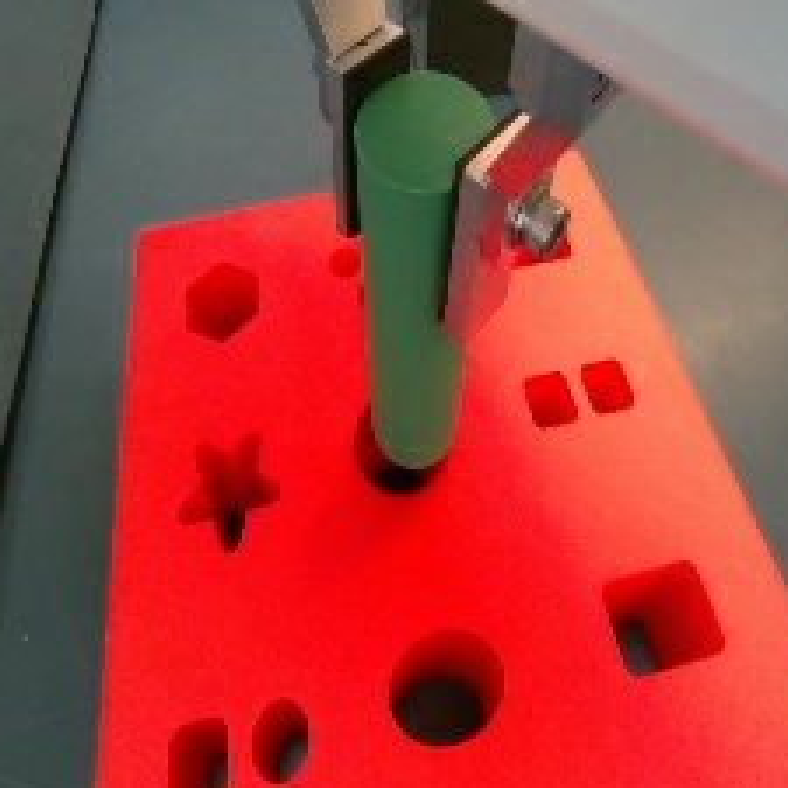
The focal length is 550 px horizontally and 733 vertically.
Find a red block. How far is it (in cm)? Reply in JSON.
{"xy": [586, 600], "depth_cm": 18.5}
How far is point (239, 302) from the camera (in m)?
0.268
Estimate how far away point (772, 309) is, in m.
0.305
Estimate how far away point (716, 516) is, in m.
0.198
